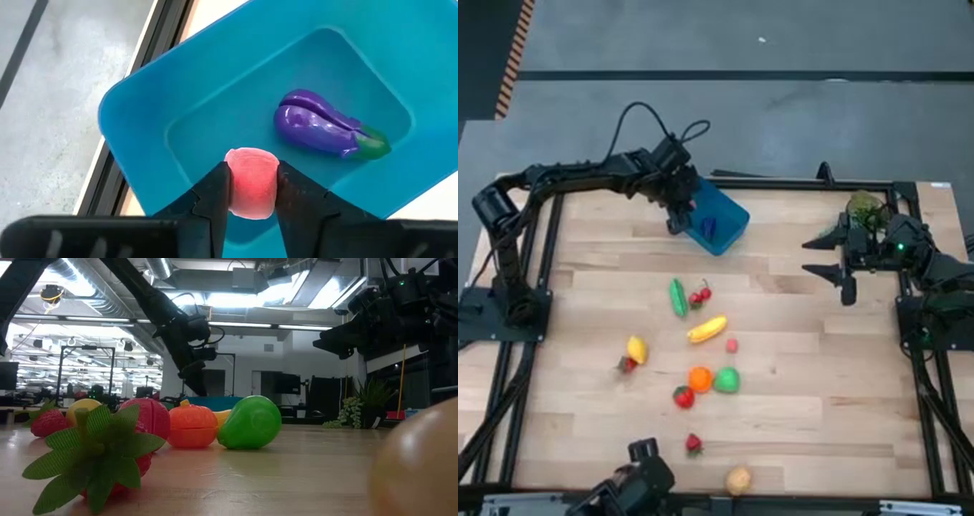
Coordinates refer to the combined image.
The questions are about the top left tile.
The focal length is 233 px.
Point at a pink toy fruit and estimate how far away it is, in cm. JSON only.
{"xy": [252, 178], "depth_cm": 8.9}
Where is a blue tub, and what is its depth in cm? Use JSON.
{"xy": [143, 122], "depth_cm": 15.5}
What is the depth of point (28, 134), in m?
1.14
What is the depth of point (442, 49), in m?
0.13
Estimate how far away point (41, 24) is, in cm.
125.9
